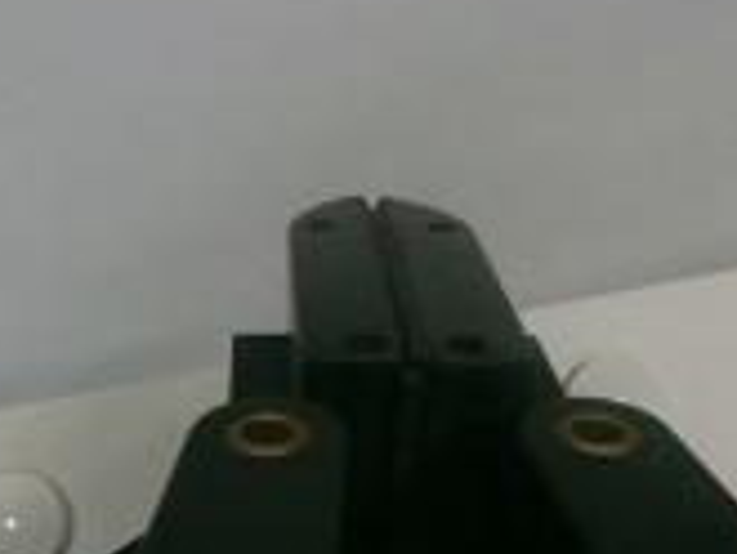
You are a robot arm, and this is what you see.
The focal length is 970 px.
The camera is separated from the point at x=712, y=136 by 195 mm.
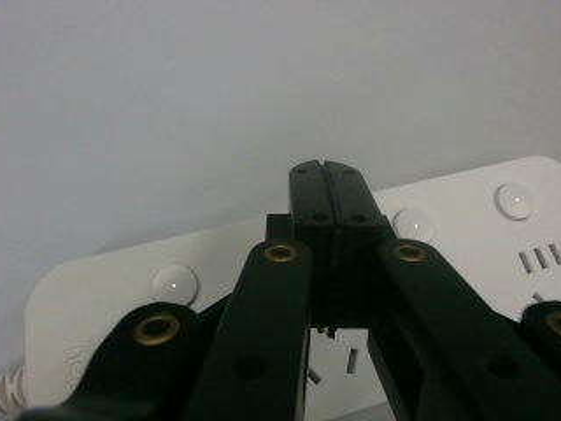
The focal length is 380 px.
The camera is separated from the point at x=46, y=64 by 190 mm.
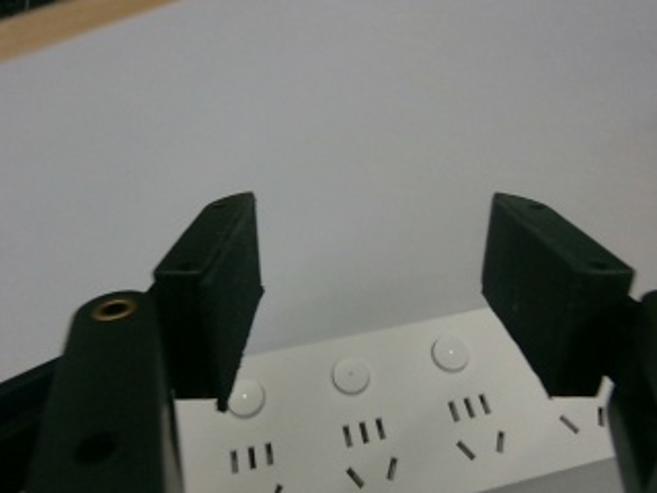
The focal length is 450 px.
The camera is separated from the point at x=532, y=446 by 162 mm.
